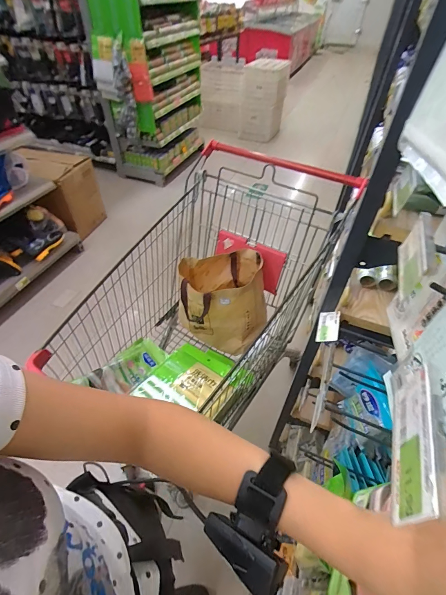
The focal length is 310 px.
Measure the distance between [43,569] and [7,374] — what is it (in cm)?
12.7

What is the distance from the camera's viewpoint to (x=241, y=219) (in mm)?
1039

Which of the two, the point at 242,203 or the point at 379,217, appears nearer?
the point at 379,217

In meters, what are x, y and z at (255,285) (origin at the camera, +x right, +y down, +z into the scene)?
(0.098, -0.036, 0.920)

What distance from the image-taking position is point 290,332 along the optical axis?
1088mm

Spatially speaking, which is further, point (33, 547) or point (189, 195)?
point (189, 195)

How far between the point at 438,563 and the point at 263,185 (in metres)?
0.918

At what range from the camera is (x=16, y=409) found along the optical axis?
203mm

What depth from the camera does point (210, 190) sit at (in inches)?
41.57

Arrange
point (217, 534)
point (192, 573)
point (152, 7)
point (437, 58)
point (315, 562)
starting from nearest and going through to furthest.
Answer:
point (217, 534), point (437, 58), point (315, 562), point (192, 573), point (152, 7)

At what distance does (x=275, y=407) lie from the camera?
4.789ft

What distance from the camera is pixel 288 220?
95.8 centimetres

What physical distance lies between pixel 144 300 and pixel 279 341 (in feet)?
1.606

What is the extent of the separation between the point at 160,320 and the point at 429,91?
100.9 centimetres

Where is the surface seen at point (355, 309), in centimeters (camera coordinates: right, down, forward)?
(29.4, 2.7, 67.7)

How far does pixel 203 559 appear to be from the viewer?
1.070 m

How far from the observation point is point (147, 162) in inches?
100.80

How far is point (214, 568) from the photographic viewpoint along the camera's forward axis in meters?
1.059

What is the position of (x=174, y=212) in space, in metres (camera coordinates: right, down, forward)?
(-0.161, -0.283, 1.022)

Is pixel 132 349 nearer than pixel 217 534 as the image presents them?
No

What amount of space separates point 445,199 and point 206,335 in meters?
0.865

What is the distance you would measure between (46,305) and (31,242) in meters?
0.371

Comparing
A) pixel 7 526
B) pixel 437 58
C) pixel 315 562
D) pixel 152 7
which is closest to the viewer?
pixel 7 526
